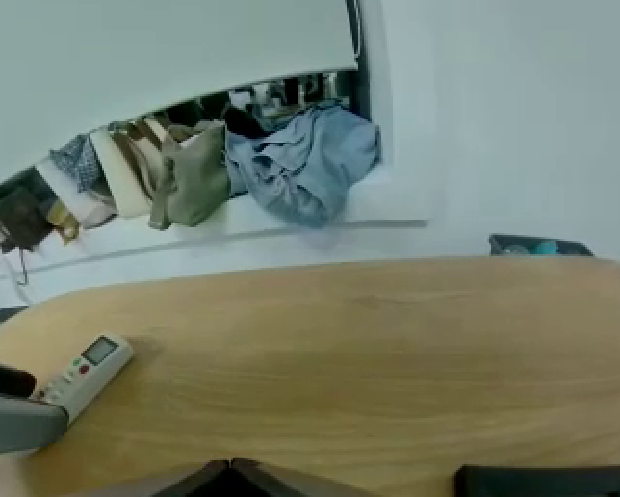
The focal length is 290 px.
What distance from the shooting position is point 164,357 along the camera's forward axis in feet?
0.672

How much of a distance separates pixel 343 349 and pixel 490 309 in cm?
12.9

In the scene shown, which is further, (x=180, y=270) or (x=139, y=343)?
(x=180, y=270)

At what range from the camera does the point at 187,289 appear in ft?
0.930

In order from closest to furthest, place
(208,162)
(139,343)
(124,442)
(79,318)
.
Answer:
1. (124,442)
2. (139,343)
3. (79,318)
4. (208,162)

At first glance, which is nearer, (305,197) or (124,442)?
(124,442)

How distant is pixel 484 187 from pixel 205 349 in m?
0.692

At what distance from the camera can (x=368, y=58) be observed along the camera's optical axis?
0.715 metres

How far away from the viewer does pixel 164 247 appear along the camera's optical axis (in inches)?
30.31

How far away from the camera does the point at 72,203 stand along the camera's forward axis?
2.174 ft

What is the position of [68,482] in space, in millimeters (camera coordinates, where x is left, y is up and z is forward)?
(152, -149, 107)

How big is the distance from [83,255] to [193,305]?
0.786m

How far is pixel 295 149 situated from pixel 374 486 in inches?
27.33

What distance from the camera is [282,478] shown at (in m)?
0.076

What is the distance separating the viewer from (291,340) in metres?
0.216

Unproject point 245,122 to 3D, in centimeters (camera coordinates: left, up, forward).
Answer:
(22.0, 47.6, 106.9)

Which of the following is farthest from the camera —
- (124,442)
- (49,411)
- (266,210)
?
(266,210)

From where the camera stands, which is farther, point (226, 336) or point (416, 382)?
point (226, 336)

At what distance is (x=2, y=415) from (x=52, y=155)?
0.837 m

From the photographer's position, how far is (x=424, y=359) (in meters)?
0.193

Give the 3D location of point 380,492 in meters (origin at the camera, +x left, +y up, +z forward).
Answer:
(-0.043, -0.120, 0.120)

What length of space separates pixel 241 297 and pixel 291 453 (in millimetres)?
154

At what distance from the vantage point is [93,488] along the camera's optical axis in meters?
0.108
